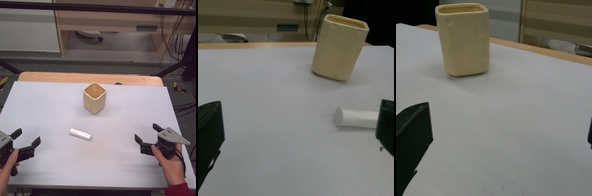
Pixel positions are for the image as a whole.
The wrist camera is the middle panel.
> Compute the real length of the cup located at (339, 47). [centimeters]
12.9cm.
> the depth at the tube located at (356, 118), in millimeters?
247mm.
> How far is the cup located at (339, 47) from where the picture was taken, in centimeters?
32.3cm.
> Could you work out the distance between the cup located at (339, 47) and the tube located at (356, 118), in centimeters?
14.4cm.
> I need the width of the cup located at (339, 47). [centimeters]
7.9cm.
